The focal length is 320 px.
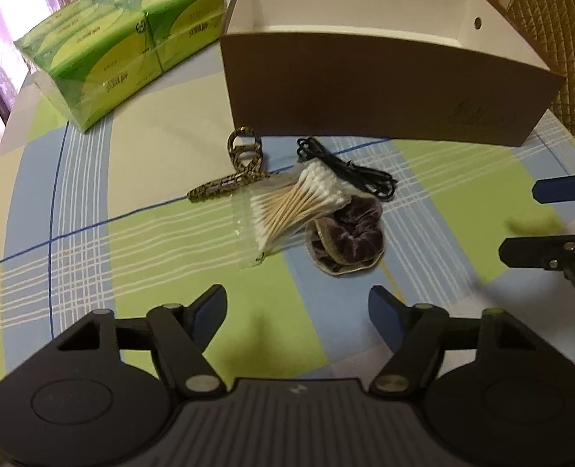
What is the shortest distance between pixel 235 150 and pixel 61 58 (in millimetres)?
233

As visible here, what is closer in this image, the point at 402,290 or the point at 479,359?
the point at 479,359

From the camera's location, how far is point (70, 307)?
0.757ft

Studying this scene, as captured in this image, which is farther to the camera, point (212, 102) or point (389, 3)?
point (389, 3)

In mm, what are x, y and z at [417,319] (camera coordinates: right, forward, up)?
(42, 97, -28)

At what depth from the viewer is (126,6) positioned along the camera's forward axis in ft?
0.967

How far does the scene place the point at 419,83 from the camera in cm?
24.2

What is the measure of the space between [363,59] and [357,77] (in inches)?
0.73

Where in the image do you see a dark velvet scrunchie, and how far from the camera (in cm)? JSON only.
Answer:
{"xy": [351, 235], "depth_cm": 22.6}

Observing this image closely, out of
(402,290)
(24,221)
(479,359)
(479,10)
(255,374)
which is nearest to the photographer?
(479,359)

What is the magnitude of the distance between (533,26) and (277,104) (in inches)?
33.87

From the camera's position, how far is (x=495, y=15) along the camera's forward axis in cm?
28.9

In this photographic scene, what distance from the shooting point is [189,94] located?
0.344 m

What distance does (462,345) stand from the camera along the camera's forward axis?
8.5cm

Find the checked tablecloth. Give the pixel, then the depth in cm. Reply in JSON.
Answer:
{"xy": [88, 240], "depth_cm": 26.0}

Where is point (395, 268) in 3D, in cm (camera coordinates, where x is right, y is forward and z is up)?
(8.6, 24.7, -2.9)

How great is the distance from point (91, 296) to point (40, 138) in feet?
0.829

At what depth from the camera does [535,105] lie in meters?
0.245

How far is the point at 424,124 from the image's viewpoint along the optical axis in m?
0.290

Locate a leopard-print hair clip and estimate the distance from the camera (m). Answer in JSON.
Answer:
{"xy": [236, 170], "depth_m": 0.275}

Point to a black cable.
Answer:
(349, 172)

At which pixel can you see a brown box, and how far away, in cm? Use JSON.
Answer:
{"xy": [375, 88], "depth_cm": 25.2}
